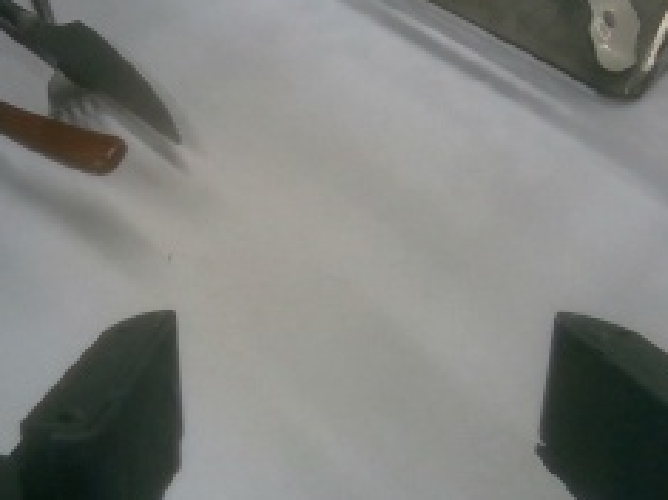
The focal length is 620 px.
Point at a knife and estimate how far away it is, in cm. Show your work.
Pixel: (78, 52)
Edges: (49, 64), (79, 22)
Span in pixels = sqrt((79 - 49)**2 + (64 - 22)**2) = 52 px
True span ~ 2.4 cm
Depth = focal length * true span / span in pixels = 620 * 2.4 / 52 = 28.6 cm
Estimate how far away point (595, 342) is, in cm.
8.8
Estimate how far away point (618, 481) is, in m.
0.082
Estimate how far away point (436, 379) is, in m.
0.201
